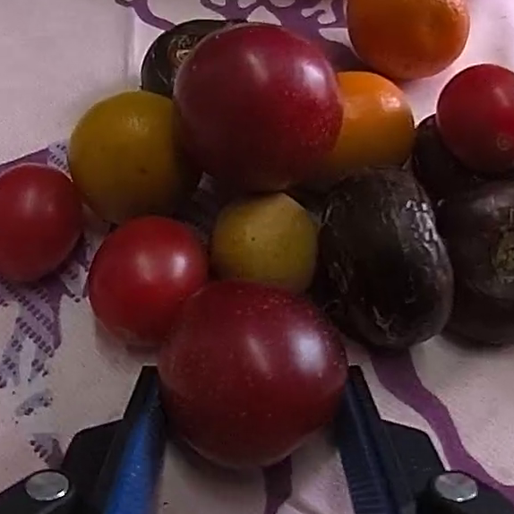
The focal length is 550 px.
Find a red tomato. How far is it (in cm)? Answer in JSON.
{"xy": [148, 278], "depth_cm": 12.0}
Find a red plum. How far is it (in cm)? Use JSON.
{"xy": [253, 372], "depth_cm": 9.9}
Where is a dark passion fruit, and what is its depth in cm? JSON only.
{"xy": [385, 256], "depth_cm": 11.3}
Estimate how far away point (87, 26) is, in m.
0.207
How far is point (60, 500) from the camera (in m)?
0.074
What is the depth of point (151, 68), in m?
0.168
